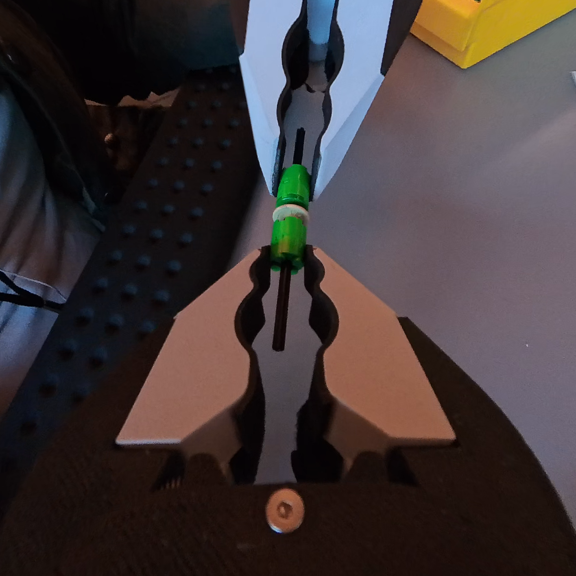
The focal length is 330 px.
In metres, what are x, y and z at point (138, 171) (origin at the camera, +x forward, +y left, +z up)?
(0.257, 0.117, 0.092)

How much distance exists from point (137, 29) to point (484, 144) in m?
0.32

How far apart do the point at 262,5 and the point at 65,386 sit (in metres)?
0.23

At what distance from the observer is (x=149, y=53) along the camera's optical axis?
12.01 inches

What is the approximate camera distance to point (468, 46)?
0.825 feet

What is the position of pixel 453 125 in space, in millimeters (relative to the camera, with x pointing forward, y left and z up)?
(255, -131, 129)

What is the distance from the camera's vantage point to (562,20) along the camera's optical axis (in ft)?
0.92

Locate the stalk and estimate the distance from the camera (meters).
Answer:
[290, 217], 0.145 meters

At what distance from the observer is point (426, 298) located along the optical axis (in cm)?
20.5

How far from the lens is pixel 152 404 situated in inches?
2.81

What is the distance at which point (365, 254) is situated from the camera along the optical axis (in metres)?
0.22

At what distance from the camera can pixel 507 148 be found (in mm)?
239

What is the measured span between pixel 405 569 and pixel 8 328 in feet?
1.04

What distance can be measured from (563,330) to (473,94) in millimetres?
197

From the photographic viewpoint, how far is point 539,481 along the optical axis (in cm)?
5.8
